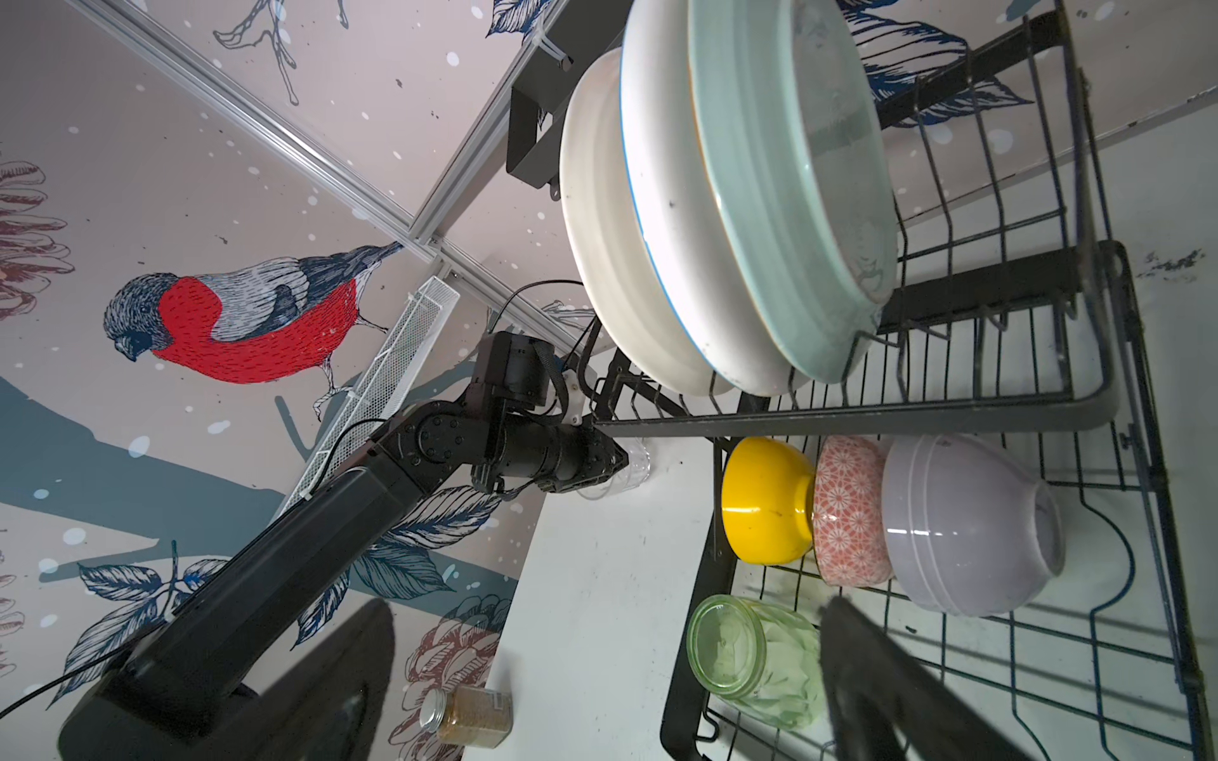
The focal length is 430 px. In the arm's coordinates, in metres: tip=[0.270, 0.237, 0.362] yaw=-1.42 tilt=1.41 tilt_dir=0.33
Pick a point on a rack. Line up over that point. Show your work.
Rack: at (1085, 688)
Spot straight below the gripper: below the picture
Offset right in the picture ≈ 0.054 m
Offset up in the picture ≈ 0.038 m
Picture right, in the arm's axes = (cos(yaw), sin(yaw)) = (cos(-1.42), sin(-1.42)) = (0.150, -0.989)
Picture up, in the arm's axes = (-sin(yaw), cos(yaw)) = (0.989, 0.150)
Move = offset right * picture right + offset up * picture up = 0.054 * (0.150, -0.989) + 0.038 * (0.989, 0.150) = (0.046, -0.048) m
Target = tip + move = (0.270, 0.237) + (0.046, -0.048) = (0.316, 0.189) m
Distance to move = sqrt(0.046^2 + (-0.048)^2) = 0.066 m
Lined up to begin with (within 0.02 m)? 0.066 >= 0.02, so no
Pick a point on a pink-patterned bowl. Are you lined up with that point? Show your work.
Pink-patterned bowl: at (847, 513)
Spot straight below the gripper: below the picture
Offset right in the picture ≈ 0.001 m
Offset up in the picture ≈ 0.124 m
Picture right, in the arm's axes = (cos(yaw), sin(yaw)) = (cos(-1.42), sin(-1.42)) = (0.150, -0.989)
Picture up, in the arm's axes = (-sin(yaw), cos(yaw)) = (0.989, 0.150)
Move = offset right * picture right + offset up * picture up = 0.001 * (0.150, -0.989) + 0.124 * (0.989, 0.150) = (0.123, 0.018) m
Target = tip + move = (0.270, 0.237) + (0.123, 0.018) = (0.393, 0.255) m
Distance to move = sqrt(0.123^2 + 0.018^2) = 0.124 m
Lined up (within 0.02 m)? 0.124 >= 0.02, so no
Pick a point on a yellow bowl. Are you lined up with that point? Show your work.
Yellow bowl: at (767, 477)
Spot straight below the gripper: below the picture
Offset right in the picture ≈ -0.045 m
Offset up in the picture ≈ 0.180 m
Picture right, in the arm's axes = (cos(yaw), sin(yaw)) = (cos(-1.42), sin(-1.42)) = (0.150, -0.989)
Picture up, in the arm's axes = (-sin(yaw), cos(yaw)) = (0.989, 0.150)
Move = offset right * picture right + offset up * picture up = -0.045 * (0.150, -0.989) + 0.180 * (0.989, 0.150) = (0.171, 0.072) m
Target = tip + move = (0.270, 0.237) + (0.171, 0.072) = (0.441, 0.309) m
Distance to move = sqrt(0.171^2 + 0.072^2) = 0.186 m
Lined up (within 0.02 m)? 0.186 >= 0.02, so no
